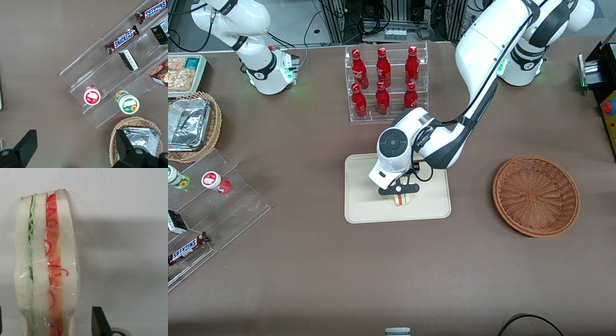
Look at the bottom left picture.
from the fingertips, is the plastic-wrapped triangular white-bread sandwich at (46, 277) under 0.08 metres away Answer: Yep.
